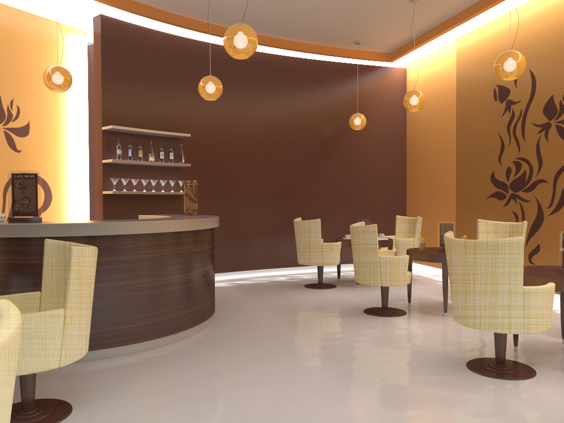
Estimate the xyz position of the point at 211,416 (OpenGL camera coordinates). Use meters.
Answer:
(-0.41, -1.20, -2.86)

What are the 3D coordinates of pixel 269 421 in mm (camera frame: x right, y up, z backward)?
(-71, -1201, -2791)

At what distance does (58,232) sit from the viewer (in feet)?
12.1

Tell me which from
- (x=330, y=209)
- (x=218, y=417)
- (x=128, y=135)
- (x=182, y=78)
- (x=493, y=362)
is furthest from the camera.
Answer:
(x=330, y=209)

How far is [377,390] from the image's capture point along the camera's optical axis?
3.25 meters

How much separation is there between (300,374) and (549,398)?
162cm

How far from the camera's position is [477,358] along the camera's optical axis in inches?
152

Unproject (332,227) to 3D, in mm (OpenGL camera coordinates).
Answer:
(920, -297, -8917)

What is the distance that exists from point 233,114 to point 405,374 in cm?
555

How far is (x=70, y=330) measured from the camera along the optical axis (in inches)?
107

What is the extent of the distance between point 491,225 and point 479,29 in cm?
310

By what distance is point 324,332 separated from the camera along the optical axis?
15.4 feet

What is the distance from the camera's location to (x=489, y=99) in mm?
7150

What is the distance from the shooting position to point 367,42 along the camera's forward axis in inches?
331

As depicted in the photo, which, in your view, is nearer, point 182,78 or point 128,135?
point 128,135

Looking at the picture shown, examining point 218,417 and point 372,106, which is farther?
point 372,106

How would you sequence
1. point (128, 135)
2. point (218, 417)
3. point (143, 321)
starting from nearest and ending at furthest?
1. point (218, 417)
2. point (143, 321)
3. point (128, 135)

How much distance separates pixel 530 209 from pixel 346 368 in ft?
13.4

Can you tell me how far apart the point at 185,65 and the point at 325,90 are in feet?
8.54

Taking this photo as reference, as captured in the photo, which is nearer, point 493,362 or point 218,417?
point 218,417

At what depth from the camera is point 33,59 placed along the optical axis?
6.57m

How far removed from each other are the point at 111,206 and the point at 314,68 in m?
4.33

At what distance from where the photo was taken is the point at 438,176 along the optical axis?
8.39 metres
